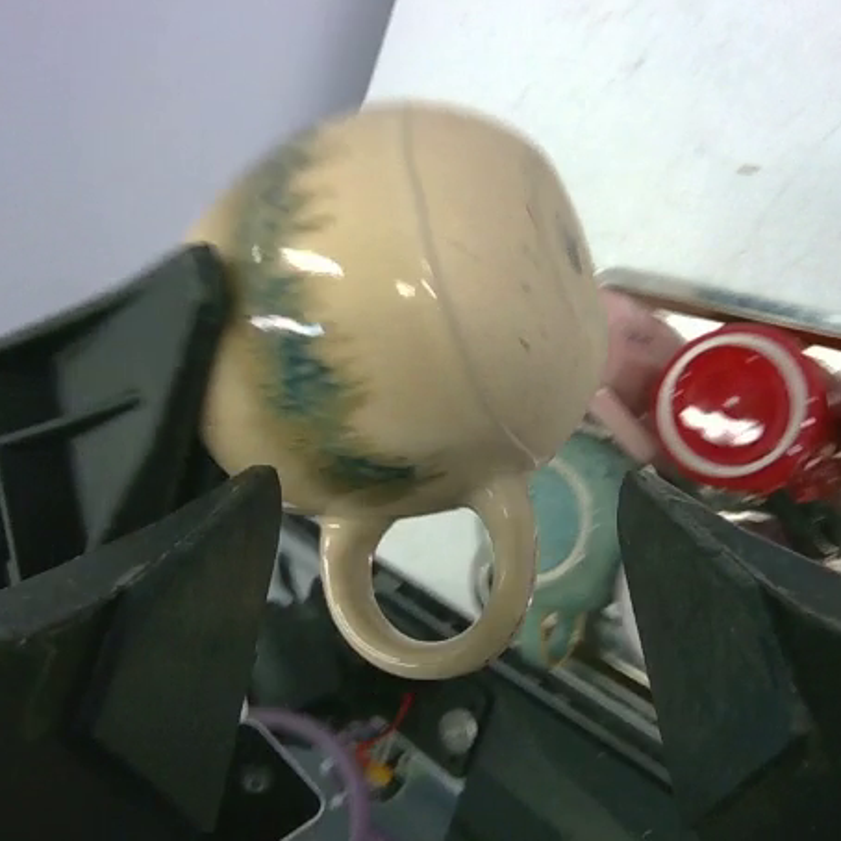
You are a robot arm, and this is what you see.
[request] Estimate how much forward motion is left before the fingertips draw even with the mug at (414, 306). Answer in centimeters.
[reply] Around 2.2 cm forward.
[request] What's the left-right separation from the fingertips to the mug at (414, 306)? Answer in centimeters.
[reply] Estimate: 0.7 cm left.
